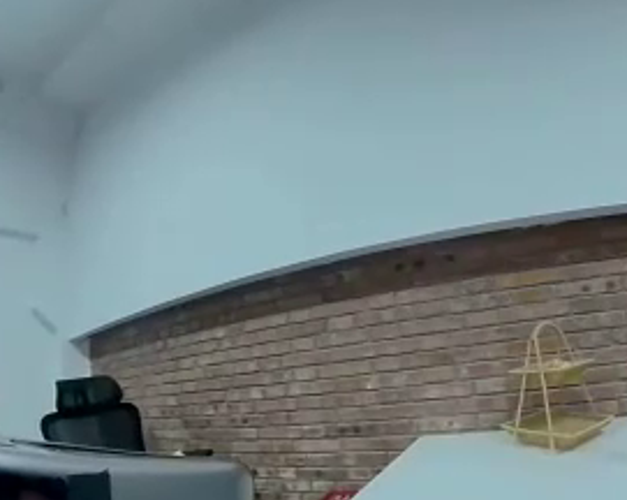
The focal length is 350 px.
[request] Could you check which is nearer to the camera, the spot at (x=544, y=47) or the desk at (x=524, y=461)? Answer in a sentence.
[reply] The desk at (x=524, y=461) is closer.
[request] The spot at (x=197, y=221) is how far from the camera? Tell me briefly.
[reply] Maybe 1.70 m.
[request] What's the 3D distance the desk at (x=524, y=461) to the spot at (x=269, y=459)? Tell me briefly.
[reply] roughly 1.14 m
